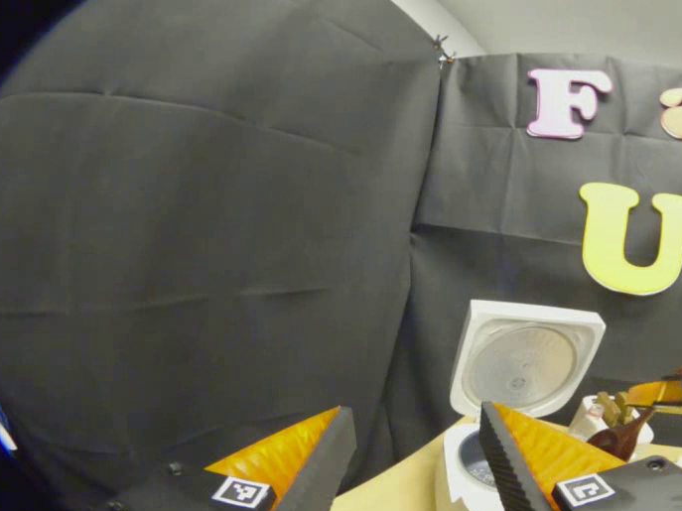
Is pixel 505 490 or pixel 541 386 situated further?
pixel 541 386

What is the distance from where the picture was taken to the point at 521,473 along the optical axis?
65 millimetres

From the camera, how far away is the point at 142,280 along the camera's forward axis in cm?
52.1

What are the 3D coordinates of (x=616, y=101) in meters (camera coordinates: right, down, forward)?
(0.862, -0.619, 0.633)

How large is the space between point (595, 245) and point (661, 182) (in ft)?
1.080

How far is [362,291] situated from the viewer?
3.050 ft

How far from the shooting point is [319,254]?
811mm

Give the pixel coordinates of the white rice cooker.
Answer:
(465, 510)

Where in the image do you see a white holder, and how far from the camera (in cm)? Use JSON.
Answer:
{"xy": [588, 417], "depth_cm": 39.8}

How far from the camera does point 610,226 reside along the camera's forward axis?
64.0 cm

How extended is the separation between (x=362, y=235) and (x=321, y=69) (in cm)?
55.8

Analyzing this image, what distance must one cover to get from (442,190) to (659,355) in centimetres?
94.3

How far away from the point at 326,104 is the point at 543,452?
0.890m

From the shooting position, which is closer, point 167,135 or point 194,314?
point 167,135

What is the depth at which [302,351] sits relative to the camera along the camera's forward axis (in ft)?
2.592

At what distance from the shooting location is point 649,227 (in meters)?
0.559

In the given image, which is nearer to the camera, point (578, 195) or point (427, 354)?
point (578, 195)

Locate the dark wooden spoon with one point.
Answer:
(619, 441)

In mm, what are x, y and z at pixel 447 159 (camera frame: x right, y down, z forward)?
(368, -402, 1053)

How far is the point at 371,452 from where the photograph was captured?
97.9 cm
